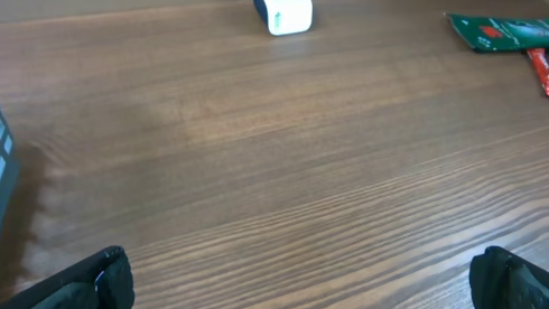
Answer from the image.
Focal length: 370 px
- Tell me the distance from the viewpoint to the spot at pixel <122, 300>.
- 9.8 centimeters
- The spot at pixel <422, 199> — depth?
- 44.7 centimeters
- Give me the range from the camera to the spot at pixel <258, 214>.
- 42.5 centimeters
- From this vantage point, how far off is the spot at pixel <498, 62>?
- 65.7 centimeters
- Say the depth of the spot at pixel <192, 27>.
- 67.1 centimeters
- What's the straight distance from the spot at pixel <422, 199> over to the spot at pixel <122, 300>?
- 41.7 centimeters
